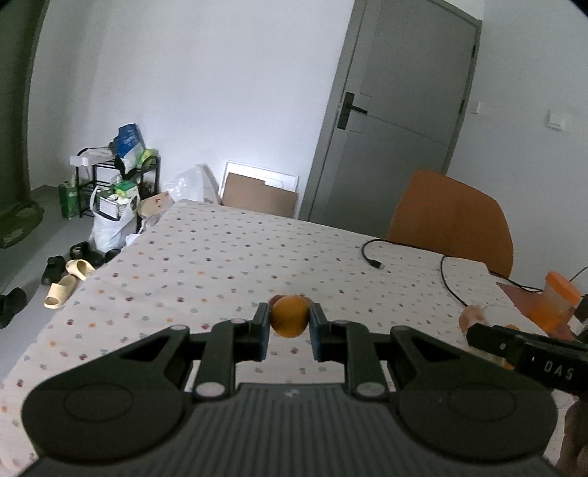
depth to the surface at <114, 358>: 0.064 m
depth to the orange at <290, 316>: 0.145 m
distance between the orange at <290, 316> and the bench at <220, 250>: 0.266 m
